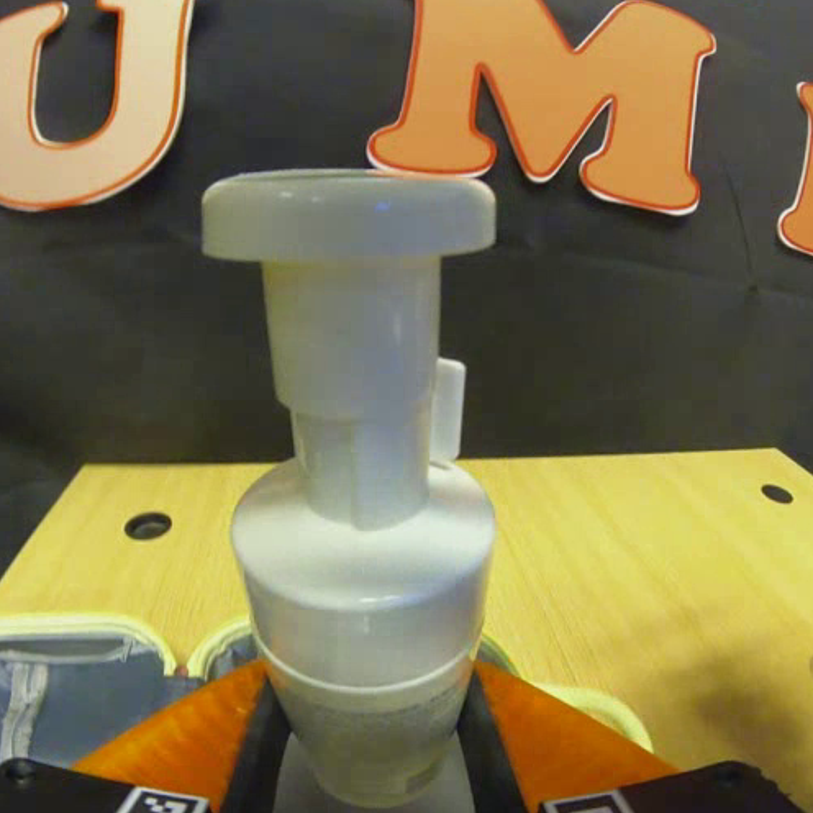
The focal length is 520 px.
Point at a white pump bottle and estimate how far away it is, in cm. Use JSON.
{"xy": [366, 518], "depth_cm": 8.7}
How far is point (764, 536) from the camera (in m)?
0.568
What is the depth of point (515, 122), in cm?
41.7
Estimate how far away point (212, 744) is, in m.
0.091
